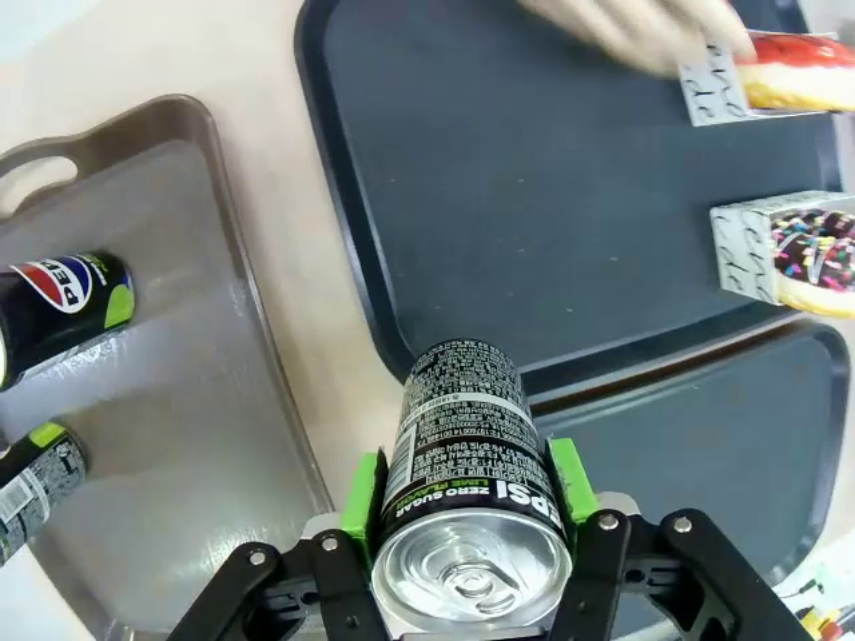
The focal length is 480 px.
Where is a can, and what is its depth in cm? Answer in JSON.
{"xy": [466, 466], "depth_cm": 11.0}
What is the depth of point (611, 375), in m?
0.28
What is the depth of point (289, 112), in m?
0.23
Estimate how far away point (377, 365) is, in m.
0.27
